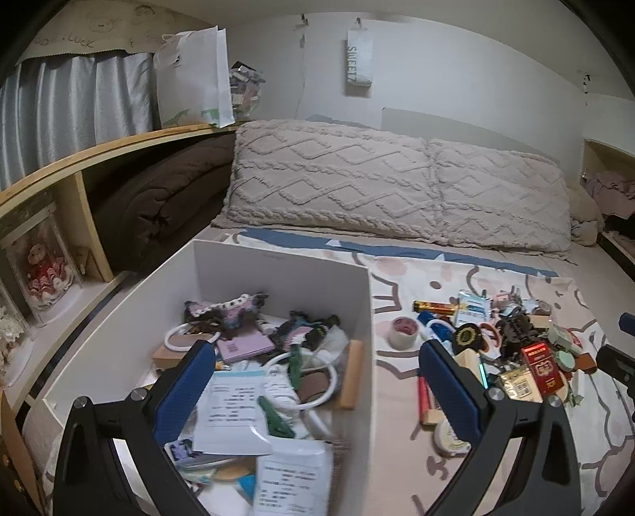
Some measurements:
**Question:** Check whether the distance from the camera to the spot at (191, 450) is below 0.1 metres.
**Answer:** Nope.

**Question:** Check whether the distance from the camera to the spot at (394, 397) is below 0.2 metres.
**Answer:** Nope.

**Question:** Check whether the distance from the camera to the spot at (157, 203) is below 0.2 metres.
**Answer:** Nope.

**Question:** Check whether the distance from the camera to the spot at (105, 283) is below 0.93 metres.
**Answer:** Yep.

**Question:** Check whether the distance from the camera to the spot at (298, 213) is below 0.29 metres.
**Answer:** Nope.

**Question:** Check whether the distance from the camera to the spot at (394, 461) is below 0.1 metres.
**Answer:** Nope.

